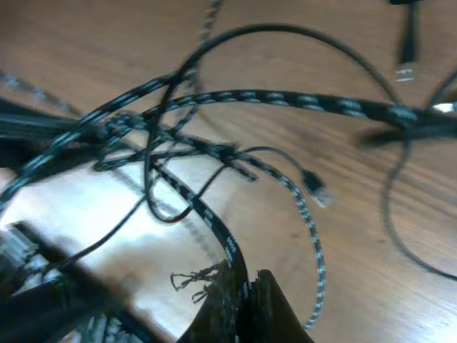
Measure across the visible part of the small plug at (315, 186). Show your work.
Real size ~ 4.2 cm
Edge pixels: (303, 171), (330, 205)
Apparent size = sqrt((330 - 303)**2 + (205 - 171)**2) = 43 px
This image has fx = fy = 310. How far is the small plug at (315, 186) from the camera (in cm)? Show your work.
Depth = focal length * real size / apparent size = 310 * 4.2 / 43 = 30.3 cm
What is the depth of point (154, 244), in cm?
42.1
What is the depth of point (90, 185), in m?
0.47
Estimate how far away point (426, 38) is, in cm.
24.7
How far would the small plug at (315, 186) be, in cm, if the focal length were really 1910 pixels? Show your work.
Depth = focal length * real size / apparent size = 1910 * 4.2 / 43 = 186.6 cm
